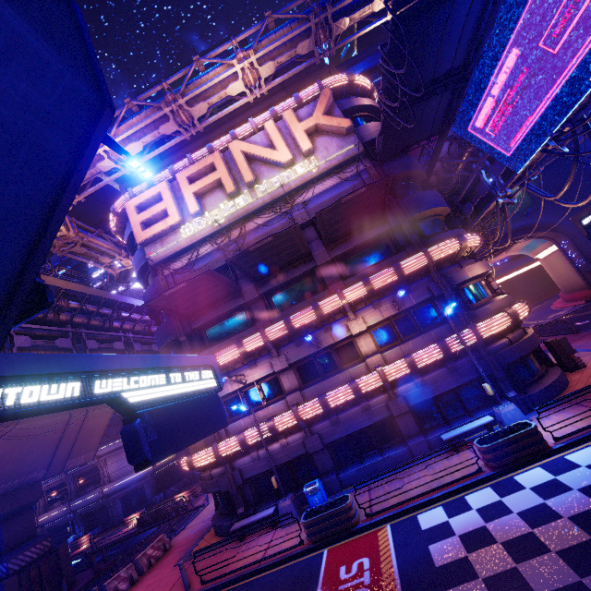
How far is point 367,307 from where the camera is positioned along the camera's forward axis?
17.1m

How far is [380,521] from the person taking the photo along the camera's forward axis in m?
11.3

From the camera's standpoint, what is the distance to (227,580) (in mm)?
12008

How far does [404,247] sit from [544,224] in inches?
1293

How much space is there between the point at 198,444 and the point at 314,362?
856 centimetres

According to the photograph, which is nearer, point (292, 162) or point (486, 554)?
point (486, 554)

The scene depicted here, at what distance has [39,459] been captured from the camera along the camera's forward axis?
69.9ft

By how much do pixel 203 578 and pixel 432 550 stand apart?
10419 mm

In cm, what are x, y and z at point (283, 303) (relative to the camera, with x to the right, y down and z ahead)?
(-80, 50, 1892)

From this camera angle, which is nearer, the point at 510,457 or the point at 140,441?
the point at 140,441

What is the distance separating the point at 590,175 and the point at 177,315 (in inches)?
1943

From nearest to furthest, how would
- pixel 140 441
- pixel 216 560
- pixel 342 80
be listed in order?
1. pixel 140 441
2. pixel 216 560
3. pixel 342 80

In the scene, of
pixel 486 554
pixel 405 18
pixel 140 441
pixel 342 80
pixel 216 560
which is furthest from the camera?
pixel 342 80

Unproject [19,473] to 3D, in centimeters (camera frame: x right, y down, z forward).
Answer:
(-1890, 1219, 2027)

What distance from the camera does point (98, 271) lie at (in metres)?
57.3

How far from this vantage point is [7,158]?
363 cm

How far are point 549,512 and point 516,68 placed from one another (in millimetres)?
15806

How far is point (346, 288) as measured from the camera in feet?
57.6

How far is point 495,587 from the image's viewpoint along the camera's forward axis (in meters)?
6.82

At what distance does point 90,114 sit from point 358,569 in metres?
13.5

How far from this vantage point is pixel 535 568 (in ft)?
22.5

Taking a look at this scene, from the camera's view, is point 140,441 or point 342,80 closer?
point 140,441

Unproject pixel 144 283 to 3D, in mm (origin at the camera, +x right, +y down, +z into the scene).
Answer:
(-11823, -976, 23141)
